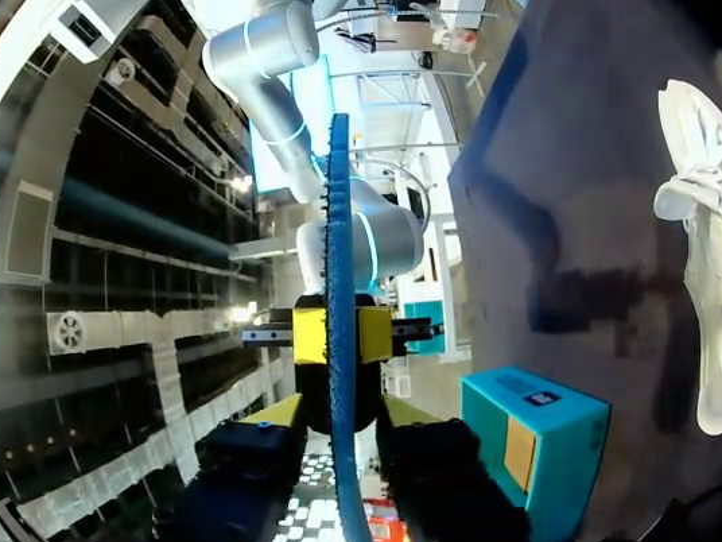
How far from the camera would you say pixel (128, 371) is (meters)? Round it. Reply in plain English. Measured from the camera, pixel (128, 371) is 3.30 meters away.
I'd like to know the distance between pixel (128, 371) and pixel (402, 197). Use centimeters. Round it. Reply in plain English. The direct distance between pixel (128, 371) and pixel (402, 197) works out to 524 centimeters.
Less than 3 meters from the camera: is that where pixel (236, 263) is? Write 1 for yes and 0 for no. 0
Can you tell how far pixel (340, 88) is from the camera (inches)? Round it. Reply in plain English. Relative to the camera, pixel (340, 88) sits at a depth of 115 inches.
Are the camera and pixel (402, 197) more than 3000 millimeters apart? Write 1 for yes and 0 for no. 1
